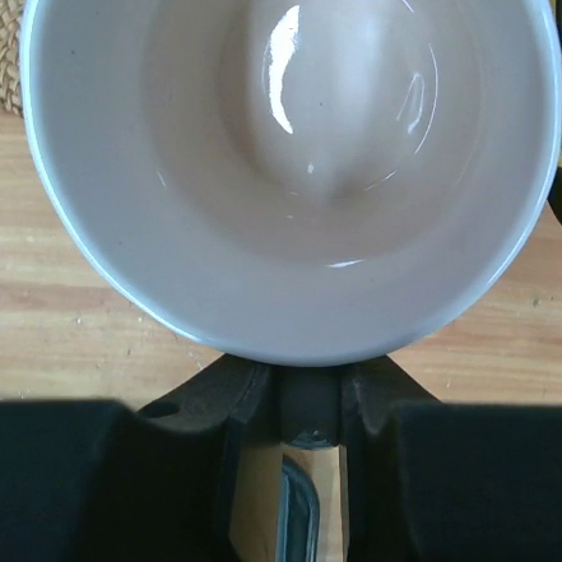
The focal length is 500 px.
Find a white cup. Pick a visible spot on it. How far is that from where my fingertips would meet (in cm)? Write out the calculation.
Where the fingertips would meet: at (313, 318), depth ≈ 14.9 cm
White cup: at (295, 147), depth ≈ 13.9 cm
Forward = object depth - fingertip depth = 13.9 - 14.9 = -1.0 cm
Right of the fingertips ≈ -0.5 cm
Down from the fingertips ≈ -4.9 cm
Distance = sqrt(forward^2 + right^2 + down^2) = sqrt((-1.0)^2 + (-0.5)^2 + (-4.9)^2) = 5.0 cm
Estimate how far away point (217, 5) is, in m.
0.116
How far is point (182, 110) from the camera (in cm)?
11.7
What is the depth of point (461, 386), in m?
0.270
